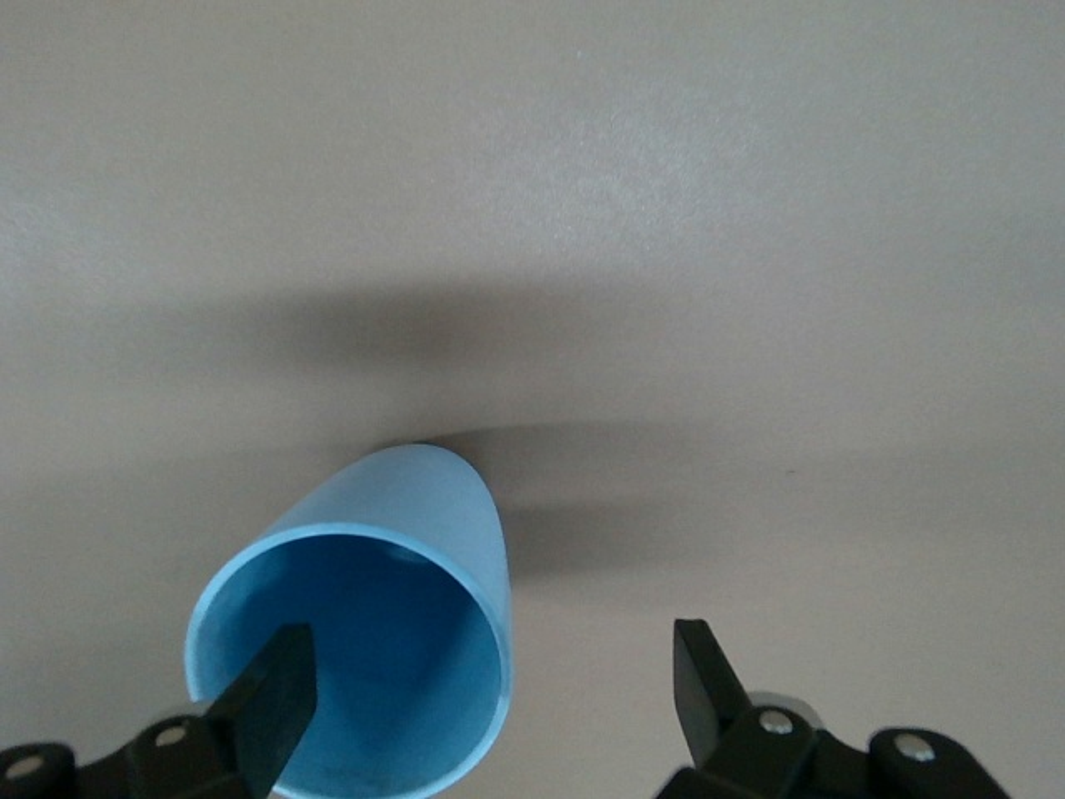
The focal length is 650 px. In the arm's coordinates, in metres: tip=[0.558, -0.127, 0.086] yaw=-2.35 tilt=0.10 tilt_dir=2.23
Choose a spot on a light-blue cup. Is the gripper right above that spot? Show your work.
Light-blue cup: at (390, 558)
Where the gripper would land: (494, 636)
Offset right in the image ~ -0.048 m
Offset up in the image ~ -0.022 m (measured in the arm's xy plane; from this camera angle, the point appears above the landing spot)
Image right, in the arm's axes = (cos(yaw), sin(yaw)) = (cos(-2.35), sin(-2.35)) = (-0.703, -0.711)
Image up, in the arm's axes = (-sin(yaw), cos(yaw)) = (0.711, -0.703)
Move = offset right * image right + offset up * image up = -0.048 * (-0.703, -0.711) + (-0.022) * (0.711, -0.703) = (0.018, 0.050) m
New position = tip + move = (0.558, -0.127) + (0.018, 0.050) = (0.576, -0.077) m
Length of the move = sqrt(0.018**2 + 0.050**2) = 0.053 m
Lined up (within 0.02 m)? 0.053 >= 0.02, so no
